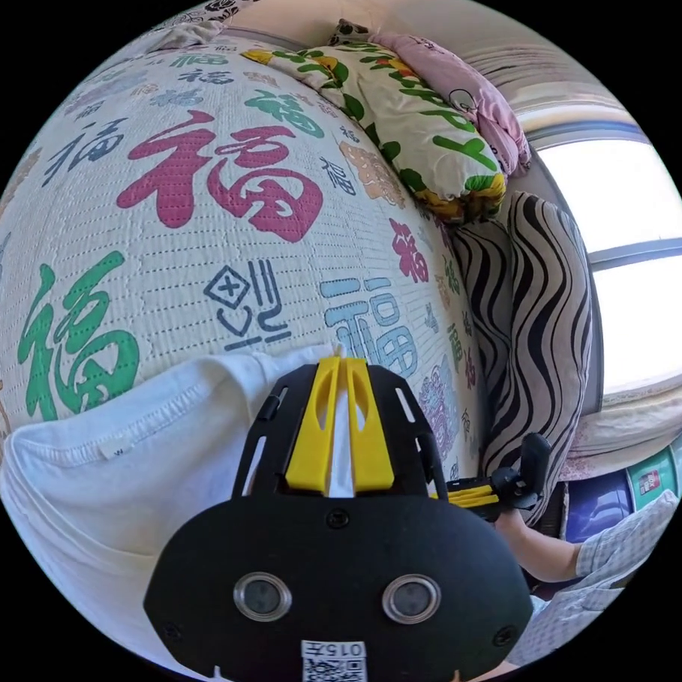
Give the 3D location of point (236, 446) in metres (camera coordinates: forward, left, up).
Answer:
(0.132, 0.078, -0.077)

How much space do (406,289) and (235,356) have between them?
1.003 feet

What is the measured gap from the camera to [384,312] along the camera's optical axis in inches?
11.42

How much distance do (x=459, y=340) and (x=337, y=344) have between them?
18.35 inches

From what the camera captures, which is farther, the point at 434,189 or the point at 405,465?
the point at 434,189

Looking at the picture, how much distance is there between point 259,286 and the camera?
175 mm

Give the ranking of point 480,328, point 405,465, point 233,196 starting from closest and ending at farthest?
point 405,465, point 233,196, point 480,328

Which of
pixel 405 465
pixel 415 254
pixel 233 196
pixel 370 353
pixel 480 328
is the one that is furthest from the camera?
pixel 480 328

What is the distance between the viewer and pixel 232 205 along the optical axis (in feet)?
0.549

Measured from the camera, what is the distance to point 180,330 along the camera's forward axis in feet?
0.414

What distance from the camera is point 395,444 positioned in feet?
0.227

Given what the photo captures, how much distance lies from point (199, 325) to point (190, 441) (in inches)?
3.28

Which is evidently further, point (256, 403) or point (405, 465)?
point (256, 403)

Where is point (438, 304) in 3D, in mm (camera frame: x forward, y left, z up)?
(456, -226, 86)

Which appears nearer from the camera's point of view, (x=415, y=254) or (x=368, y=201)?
(x=368, y=201)

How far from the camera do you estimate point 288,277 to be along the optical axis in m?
0.197

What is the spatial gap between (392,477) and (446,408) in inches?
15.77

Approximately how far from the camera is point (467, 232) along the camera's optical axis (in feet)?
2.178

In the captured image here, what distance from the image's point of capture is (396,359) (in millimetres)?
290

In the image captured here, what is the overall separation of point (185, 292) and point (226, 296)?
3.3 cm

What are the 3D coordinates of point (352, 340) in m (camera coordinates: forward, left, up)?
(0.237, -0.013, 0.001)

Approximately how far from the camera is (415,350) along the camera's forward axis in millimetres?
331

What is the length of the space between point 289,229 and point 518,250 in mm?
672
